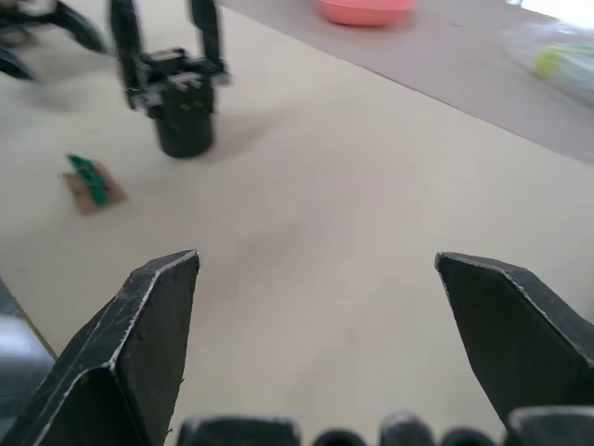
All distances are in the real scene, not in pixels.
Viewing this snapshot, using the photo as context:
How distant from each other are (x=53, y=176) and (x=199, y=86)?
12.5 centimetres

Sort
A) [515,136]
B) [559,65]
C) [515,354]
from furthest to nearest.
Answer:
1. [559,65]
2. [515,136]
3. [515,354]

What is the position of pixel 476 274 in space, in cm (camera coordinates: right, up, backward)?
(4.0, -1.2, -8.3)

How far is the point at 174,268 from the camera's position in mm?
83

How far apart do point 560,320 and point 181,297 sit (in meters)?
0.08

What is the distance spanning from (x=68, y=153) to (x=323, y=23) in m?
0.36

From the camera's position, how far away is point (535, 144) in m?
0.32

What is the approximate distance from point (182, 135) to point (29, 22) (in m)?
0.24

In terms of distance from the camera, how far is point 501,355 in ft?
0.24

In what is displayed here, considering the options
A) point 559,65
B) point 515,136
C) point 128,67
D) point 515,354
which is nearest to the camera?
point 515,354

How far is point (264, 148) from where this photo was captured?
297 millimetres

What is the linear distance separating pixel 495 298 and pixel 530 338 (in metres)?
0.01

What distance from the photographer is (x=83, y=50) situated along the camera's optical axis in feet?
1.24

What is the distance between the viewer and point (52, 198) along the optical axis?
24.7cm

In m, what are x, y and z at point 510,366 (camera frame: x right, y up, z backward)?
(0.041, -0.029, -0.072)

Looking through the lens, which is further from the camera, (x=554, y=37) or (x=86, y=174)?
(x=554, y=37)

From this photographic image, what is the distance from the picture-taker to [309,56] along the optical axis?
412 mm

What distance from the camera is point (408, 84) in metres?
0.39

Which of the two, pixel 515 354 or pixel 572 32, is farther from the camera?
pixel 572 32

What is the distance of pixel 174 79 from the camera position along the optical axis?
245 mm

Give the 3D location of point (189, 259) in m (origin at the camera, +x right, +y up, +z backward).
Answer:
(-0.028, -0.010, -0.094)

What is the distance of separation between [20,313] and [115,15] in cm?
17.7

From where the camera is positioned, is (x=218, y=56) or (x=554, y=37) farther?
(x=554, y=37)
